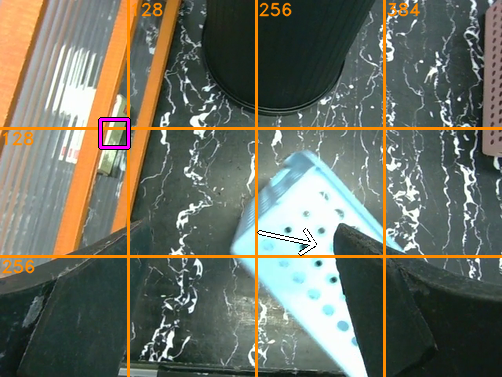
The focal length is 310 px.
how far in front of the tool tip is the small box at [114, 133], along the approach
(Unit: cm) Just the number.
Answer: 26.2
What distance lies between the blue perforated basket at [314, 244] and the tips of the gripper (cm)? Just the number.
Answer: 7.4
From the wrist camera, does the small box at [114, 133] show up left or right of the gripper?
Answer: left
